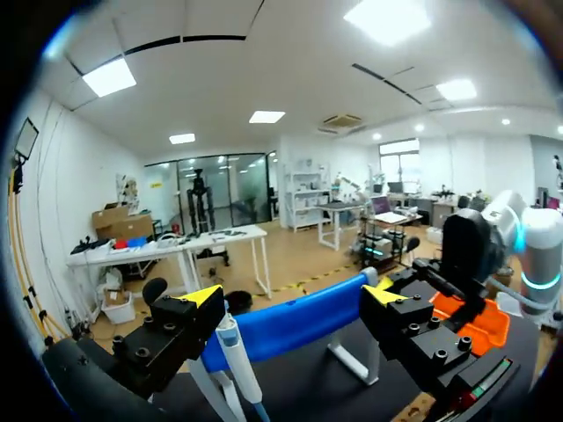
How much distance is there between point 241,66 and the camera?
1.555 meters

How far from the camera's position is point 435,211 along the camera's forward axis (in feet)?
9.823

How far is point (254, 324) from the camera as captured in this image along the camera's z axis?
19.6 centimetres

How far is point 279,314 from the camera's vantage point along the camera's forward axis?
0.210 meters

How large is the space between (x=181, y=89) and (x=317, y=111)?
2.481 metres

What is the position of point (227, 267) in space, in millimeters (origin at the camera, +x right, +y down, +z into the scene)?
(-1006, 756, 2777)

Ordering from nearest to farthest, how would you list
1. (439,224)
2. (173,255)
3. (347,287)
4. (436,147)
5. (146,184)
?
(347,287) → (173,255) → (439,224) → (436,147) → (146,184)

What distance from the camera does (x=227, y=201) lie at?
555.6cm

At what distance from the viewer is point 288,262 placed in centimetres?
283.4

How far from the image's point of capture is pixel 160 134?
10.028 ft

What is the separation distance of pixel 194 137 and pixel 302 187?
3.093 metres

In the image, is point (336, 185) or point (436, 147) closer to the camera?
point (336, 185)

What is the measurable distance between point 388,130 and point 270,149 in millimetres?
3528

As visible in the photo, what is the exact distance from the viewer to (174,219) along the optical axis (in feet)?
16.056

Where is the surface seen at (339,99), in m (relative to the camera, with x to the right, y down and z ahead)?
(0.811, -2.032, 2.608)

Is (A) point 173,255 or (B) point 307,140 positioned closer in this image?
(A) point 173,255

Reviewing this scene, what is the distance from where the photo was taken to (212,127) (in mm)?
3451

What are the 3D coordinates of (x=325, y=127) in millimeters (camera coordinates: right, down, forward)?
(848, -2298, 4209)

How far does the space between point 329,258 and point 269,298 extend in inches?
51.45

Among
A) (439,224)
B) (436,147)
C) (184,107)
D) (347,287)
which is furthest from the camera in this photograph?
(436,147)

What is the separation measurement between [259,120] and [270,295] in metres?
3.268

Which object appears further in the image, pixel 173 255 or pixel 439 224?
pixel 439 224

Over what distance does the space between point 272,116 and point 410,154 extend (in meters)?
4.216
